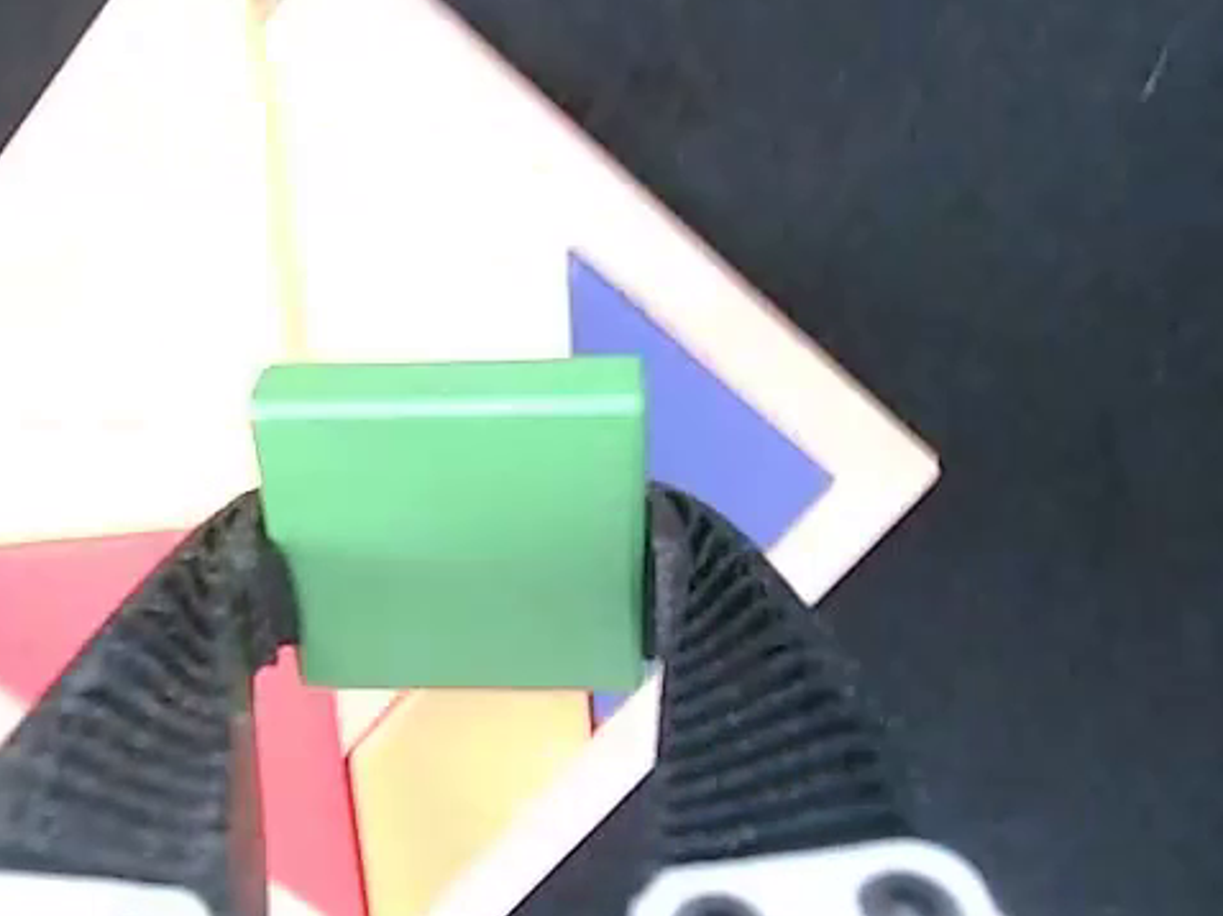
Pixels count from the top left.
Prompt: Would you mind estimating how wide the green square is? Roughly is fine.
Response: 0.04 metres

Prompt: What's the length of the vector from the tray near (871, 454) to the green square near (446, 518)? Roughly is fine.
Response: 0.07 metres

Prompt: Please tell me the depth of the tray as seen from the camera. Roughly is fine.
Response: 0.16 metres

